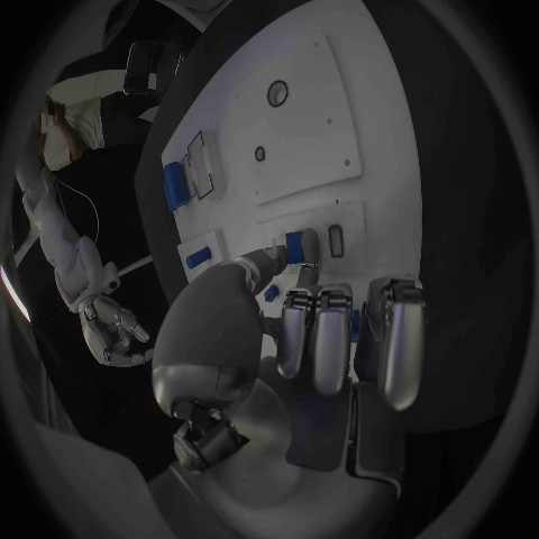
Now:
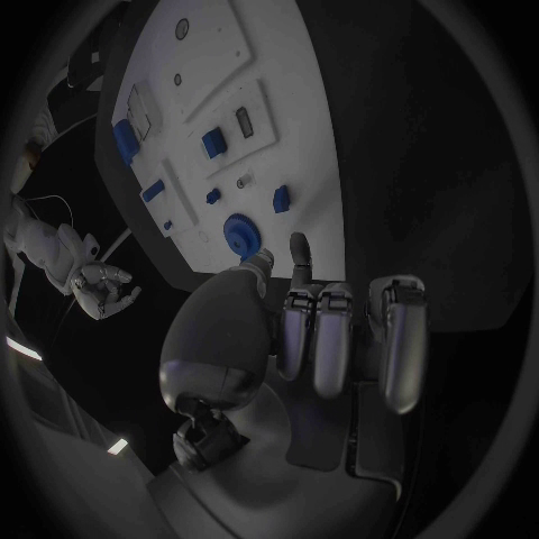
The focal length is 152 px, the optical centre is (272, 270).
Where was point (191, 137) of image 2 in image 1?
[261, 226]
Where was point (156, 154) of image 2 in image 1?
[209, 218]
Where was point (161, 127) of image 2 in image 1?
[222, 194]
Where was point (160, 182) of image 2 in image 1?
[207, 250]
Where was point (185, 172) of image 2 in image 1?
[242, 255]
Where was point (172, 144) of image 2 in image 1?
[232, 219]
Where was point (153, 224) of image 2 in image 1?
[183, 278]
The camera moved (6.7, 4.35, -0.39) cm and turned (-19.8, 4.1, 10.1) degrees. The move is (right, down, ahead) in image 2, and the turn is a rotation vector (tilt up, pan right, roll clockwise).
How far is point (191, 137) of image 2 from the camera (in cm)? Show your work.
In image 1: (261, 226)
Lens distortion: too large to triangulate
Depth ≈ 14.5 cm
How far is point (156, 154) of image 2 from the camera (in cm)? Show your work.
In image 1: (209, 218)
Lens distortion: too large to triangulate
Depth ≈ 18.5 cm
